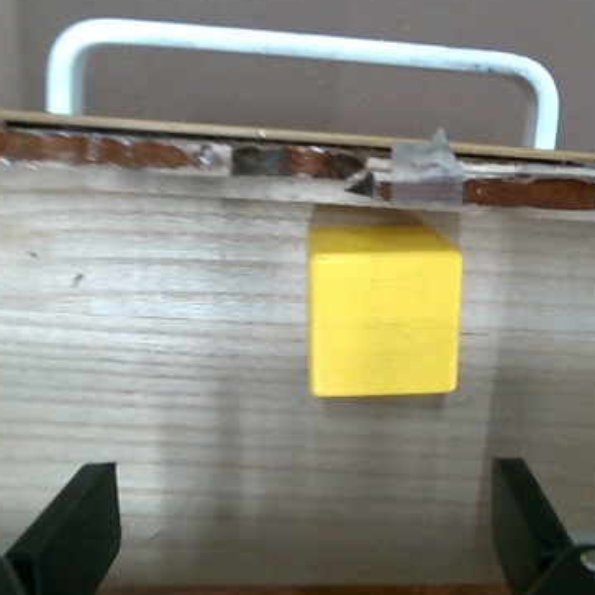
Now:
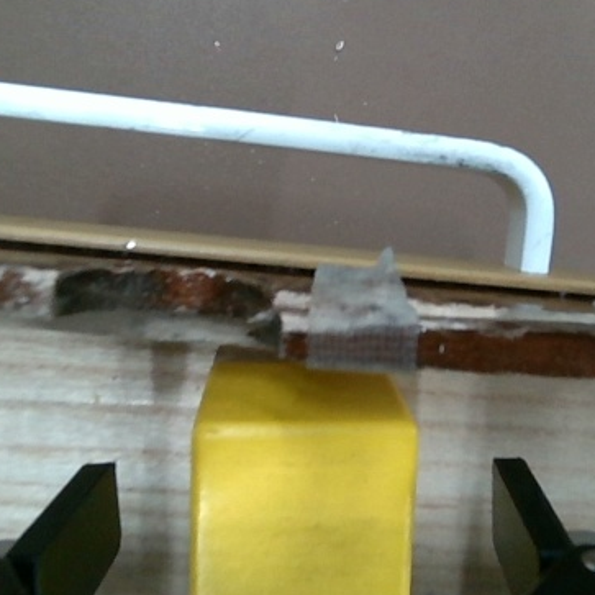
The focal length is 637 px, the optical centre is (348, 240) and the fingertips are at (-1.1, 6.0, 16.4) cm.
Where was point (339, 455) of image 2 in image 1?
[408, 273]
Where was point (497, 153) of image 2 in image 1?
[517, 61]
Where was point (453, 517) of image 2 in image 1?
[486, 342]
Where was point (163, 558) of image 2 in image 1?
[274, 372]
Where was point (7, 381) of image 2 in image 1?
[159, 244]
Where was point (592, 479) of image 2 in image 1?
[592, 313]
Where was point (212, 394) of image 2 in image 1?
[316, 240]
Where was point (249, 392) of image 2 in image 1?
[343, 237]
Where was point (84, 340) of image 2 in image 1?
[213, 213]
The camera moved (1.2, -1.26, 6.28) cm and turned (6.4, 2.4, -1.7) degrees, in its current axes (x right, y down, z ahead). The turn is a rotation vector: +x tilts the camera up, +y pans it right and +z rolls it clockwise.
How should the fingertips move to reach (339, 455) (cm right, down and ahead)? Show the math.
Match in image 1: (408, 273)
Lens distortion: small
Without the rotation = (408, 273) rotated by (-6.4, -2.4, 1.7) degrees = (380, 346)
Disparity in y = 346 − 455 = -109 px
Pixels from centre = 346 − 240 = 106 px
Depth = (focal length × move down − pixels from centre × move ahead) / disparity = (637 × (-1.26) − 106 × 6.28) / (-109) = (-802.62 − 665.68) / (-109) = -1468.3 / (-109) = 13.5 cm
Right of the camera = (x − centre x) × depth / focal length = (339 − 348) × 13.5 / 637 = -0.2 cm
Down from the camera = (y − centre y) × depth / focal length = (455 − 240) × 13.5 / 637 = 4.6 cm
From the fingertips = (right, down, depth) − fingertips = (-0.2, 4.6, 13.5) − (-1.1, 6.0, 16.4) = (0.9, -1.4, -2.9) cm
Is that point where the fingertips would close? maybe
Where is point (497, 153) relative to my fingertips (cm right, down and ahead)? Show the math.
Match in image 1: (517, 61)
Lens distortion: small, but the point shifts too little to triangulate reliably
Depth ≈ 14.9 cm
Right of the camera = (x − centre x) × depth / focal length = (497 − 348) × 14.9 / 637 = 3.5 cm
Down from the camera = (y − centre y) × depth / focal length = (153 − 240) × 14.9 / 637 = -2.0 cm
From the fingertips = (right, down, depth) − fingertips = (3.5, -2.0, 14.9) − (-1.1, 6.0, 16.4) = (4.6, -8.0, -1.5) cm
Is that point where the fingertips would close? no
